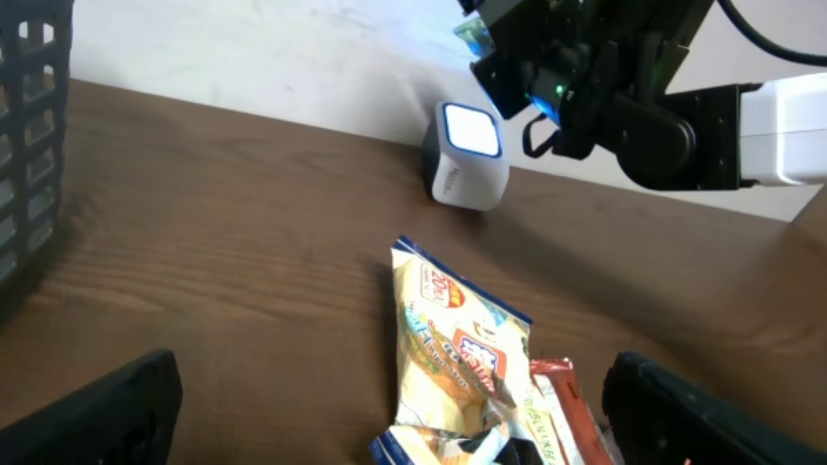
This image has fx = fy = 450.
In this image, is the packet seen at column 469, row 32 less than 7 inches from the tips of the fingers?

No

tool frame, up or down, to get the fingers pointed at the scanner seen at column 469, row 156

Down

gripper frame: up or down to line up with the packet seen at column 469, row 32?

Up

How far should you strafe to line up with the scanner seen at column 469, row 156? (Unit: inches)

3.5 inches right

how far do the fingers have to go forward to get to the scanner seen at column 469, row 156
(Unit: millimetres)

408 millimetres

